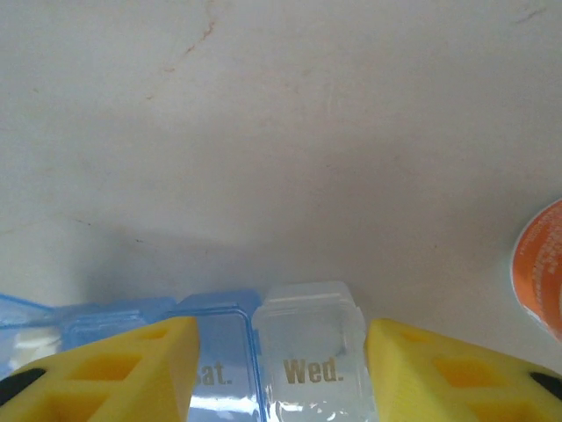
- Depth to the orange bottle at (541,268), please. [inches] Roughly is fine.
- The range from the camera to the orange bottle at (541,268) is 3 in.
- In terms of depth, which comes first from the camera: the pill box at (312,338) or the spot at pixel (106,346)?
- When the pill box at (312,338) and the spot at pixel (106,346) are compared by distance to the camera, the closer is the spot at pixel (106,346).
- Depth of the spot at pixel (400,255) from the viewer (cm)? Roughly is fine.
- The camera sees the spot at pixel (400,255) at a depth of 11 cm.
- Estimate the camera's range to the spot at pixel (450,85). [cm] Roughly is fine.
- The camera sees the spot at pixel (450,85) at a depth of 10 cm.
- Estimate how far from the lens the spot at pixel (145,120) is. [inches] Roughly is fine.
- The camera is separated from the spot at pixel (145,120) by 5 in.
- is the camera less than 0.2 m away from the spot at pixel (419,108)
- yes
